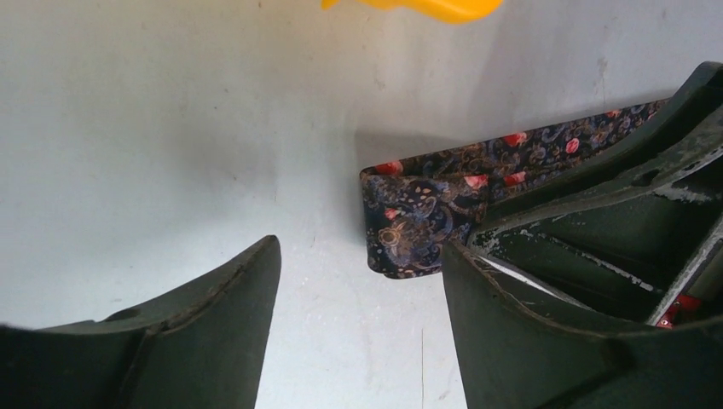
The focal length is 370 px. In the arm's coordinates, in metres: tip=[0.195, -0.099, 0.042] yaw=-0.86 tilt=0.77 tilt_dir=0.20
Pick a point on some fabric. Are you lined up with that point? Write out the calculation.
Fabric: pixel (428, 192)
Spot straight below the gripper: (325, 224)
Offset right in the image ~ 0.038 m
Offset up in the image ~ 0.020 m
Image right, in the arm's axes = (cos(yaw), sin(yaw)) = (cos(-0.86), sin(-0.86)) = (0.652, -0.758)
Image up, in the arm's axes = (-sin(yaw), cos(yaw)) = (0.758, 0.652)
Move = offset right * image right + offset up * image up = 0.038 * (0.652, -0.758) + 0.020 * (0.758, 0.652) = (0.040, -0.016) m
Target = tip + move = (0.195, -0.099) + (0.040, -0.016) = (0.235, -0.115) m
Distance to move = sqrt(0.040**2 + (-0.016)**2) = 0.043 m
Lined up (within 0.02 m)? 0.043 >= 0.02, so no
